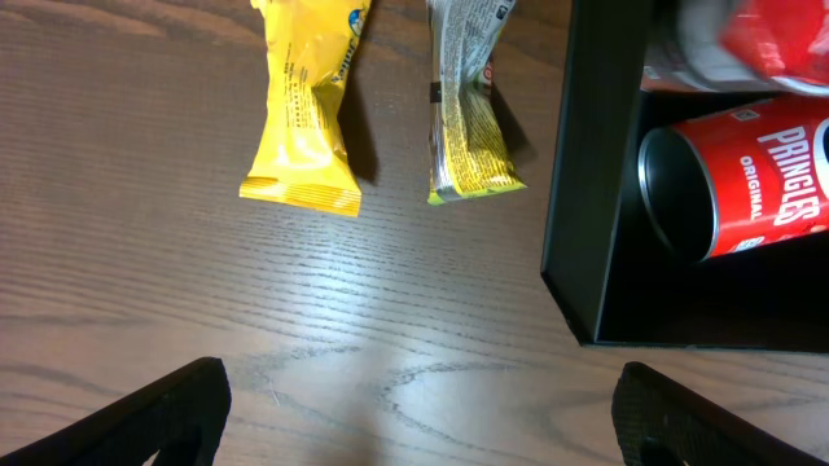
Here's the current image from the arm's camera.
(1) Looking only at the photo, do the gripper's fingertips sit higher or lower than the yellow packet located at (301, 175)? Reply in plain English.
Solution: In the photo, the gripper's fingertips appear lower than the yellow packet located at (301, 175).
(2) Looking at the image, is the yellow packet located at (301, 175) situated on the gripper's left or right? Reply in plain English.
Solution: Confirmed: left.
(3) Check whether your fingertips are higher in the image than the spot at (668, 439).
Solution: Yes.
